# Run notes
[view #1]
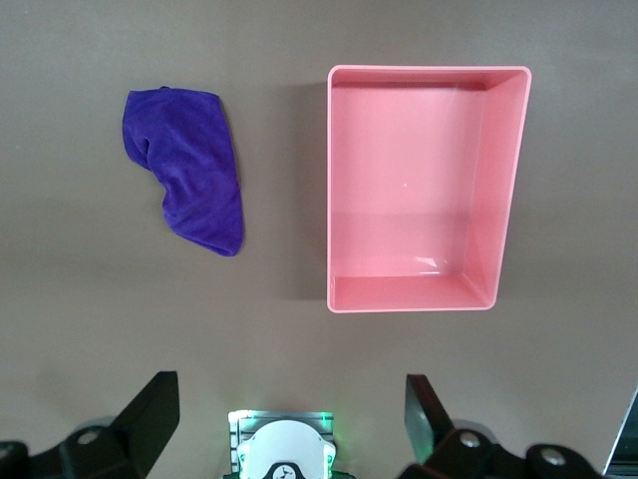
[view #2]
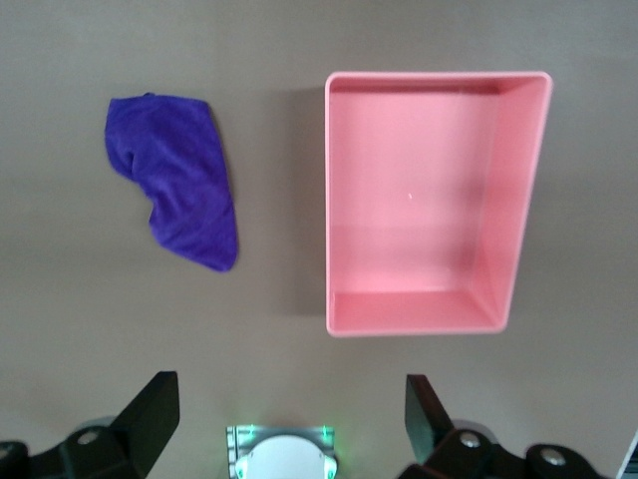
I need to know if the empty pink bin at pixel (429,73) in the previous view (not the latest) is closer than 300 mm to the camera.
Nope.
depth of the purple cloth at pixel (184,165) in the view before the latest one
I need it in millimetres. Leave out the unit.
541
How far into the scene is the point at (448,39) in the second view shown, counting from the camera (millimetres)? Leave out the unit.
476
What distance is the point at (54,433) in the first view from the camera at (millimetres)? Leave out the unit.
729
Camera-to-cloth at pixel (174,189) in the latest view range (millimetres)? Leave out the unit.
505
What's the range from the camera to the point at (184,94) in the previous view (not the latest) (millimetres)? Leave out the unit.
531
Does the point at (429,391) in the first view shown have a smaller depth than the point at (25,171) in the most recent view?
Yep.
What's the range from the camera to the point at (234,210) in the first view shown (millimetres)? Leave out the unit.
584
